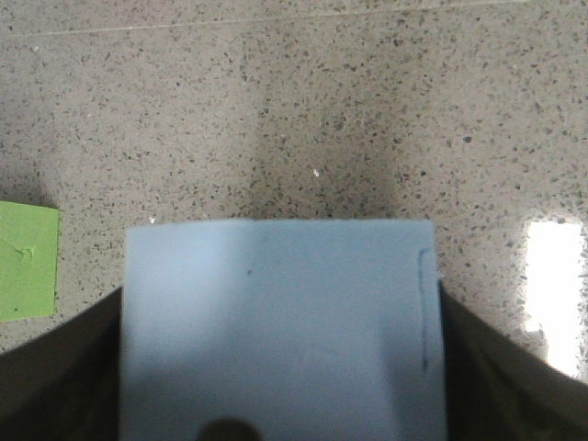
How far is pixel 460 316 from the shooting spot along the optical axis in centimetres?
9.0

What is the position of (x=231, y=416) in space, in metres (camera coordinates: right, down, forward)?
(-0.011, 0.038, 0.080)

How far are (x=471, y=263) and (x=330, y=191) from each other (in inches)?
2.68

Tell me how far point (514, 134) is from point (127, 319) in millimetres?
168

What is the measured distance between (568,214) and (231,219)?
0.480 ft

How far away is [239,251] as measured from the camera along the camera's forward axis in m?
0.084

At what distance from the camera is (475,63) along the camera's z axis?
198 mm

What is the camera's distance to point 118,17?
10.56 inches

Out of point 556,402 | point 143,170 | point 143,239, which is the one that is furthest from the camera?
point 143,170

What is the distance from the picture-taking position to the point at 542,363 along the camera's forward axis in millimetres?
74

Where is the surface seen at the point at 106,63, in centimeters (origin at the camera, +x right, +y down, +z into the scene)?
(-11.0, -8.0, 26.6)

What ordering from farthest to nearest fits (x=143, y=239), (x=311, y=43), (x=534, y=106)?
(x=311, y=43)
(x=534, y=106)
(x=143, y=239)

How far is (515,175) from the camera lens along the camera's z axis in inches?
7.32

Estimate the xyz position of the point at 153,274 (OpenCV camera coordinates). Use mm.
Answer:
(-26, 14, 85)

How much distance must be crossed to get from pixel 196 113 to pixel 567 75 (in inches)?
6.81

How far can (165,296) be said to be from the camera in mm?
84

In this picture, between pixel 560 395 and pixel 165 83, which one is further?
pixel 165 83

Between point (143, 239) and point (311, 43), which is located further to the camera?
point (311, 43)

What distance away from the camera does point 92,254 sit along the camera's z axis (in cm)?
24.9

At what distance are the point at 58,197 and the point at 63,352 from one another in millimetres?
215

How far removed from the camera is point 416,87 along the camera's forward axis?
8.05 inches

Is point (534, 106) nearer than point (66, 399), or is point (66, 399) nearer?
point (66, 399)
